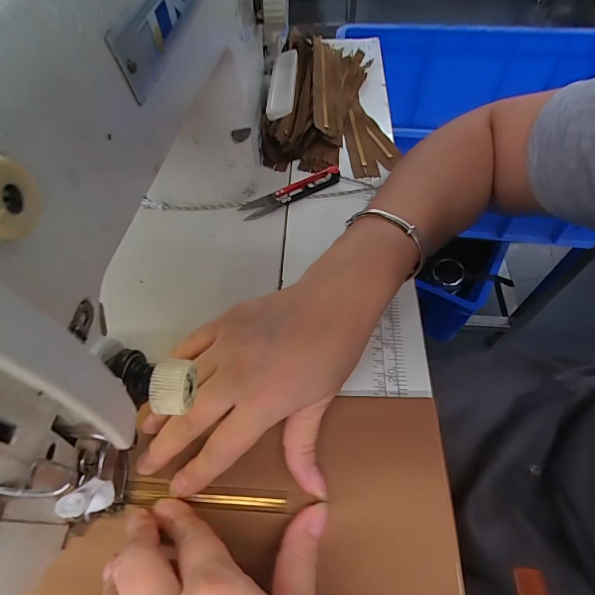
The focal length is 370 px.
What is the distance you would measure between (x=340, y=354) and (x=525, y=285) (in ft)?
3.314

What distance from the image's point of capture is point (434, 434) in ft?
0.786

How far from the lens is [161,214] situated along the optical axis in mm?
356

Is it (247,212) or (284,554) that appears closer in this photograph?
(284,554)

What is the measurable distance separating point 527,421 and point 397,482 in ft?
0.681

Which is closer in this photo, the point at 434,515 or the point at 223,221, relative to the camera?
the point at 434,515

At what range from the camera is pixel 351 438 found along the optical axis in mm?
241

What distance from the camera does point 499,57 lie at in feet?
2.461

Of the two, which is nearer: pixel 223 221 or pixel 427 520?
pixel 427 520

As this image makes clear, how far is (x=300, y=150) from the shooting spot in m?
0.381

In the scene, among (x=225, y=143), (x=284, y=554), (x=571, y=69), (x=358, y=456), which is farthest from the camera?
(x=571, y=69)

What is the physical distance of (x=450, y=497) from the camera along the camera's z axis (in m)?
0.223

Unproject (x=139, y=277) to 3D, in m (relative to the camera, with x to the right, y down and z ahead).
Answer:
(-0.136, -0.017, 0.314)

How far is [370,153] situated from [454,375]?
277 millimetres

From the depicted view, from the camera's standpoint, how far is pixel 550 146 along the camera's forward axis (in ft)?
0.852

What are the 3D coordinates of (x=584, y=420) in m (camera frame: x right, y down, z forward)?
(0.256, 0.110, 0.336)

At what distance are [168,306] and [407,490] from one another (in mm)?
219

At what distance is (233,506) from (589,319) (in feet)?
3.818

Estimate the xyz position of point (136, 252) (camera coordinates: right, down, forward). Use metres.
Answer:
(-0.142, -0.039, 0.322)

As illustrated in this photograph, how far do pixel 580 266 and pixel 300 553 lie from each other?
33.07 inches

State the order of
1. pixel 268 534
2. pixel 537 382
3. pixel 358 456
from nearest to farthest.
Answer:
pixel 268 534 < pixel 358 456 < pixel 537 382

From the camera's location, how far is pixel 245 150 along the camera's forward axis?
1.067ft

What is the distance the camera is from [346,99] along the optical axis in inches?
17.47
